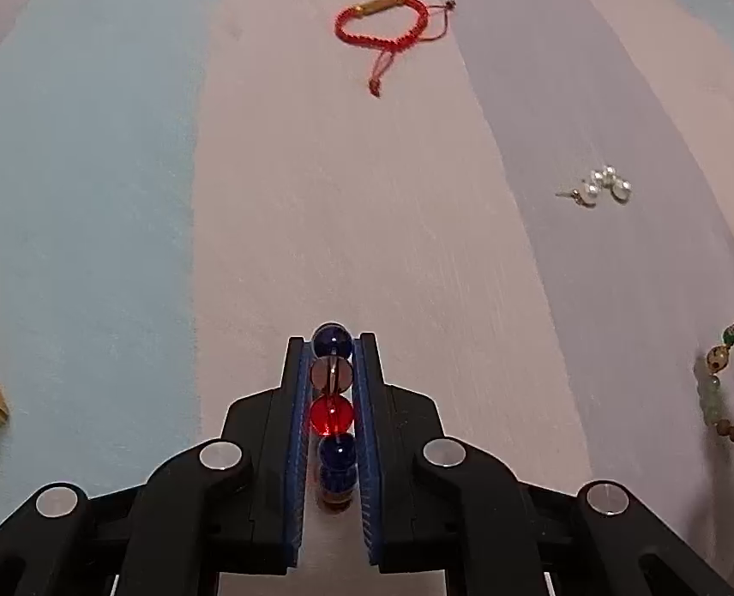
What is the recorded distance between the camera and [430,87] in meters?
0.28

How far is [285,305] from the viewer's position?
0.673 ft

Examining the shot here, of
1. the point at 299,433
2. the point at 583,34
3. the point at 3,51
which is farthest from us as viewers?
the point at 583,34

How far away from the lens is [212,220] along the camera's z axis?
217 millimetres

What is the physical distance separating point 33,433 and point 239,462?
14.1cm

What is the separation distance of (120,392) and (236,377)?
4.5 cm

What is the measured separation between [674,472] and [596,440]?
4.5cm

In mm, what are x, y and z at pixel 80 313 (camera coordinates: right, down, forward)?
(-114, 9, 189)

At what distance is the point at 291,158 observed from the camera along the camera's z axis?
9.35 inches

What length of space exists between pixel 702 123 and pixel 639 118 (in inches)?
2.65

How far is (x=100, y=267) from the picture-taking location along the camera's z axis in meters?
0.20

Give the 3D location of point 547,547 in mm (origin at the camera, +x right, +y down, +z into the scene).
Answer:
(26, 37, 67)

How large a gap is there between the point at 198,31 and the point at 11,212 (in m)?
0.16

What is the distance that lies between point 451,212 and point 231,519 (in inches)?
7.50

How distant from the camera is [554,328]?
0.22 m

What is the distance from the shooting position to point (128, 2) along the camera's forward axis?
0.945 ft

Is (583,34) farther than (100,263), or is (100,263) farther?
(583,34)

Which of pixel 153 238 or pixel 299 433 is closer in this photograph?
pixel 299 433

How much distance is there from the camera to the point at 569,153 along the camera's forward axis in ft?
0.88

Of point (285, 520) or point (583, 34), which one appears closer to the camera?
point (285, 520)

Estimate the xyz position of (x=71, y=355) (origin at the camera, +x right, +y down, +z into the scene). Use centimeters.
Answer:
(-11.4, 2.5, 18.2)

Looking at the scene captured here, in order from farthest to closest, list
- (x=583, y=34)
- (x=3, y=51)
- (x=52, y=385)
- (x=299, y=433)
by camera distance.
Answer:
1. (x=583, y=34)
2. (x=3, y=51)
3. (x=52, y=385)
4. (x=299, y=433)

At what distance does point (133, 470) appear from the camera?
0.552ft
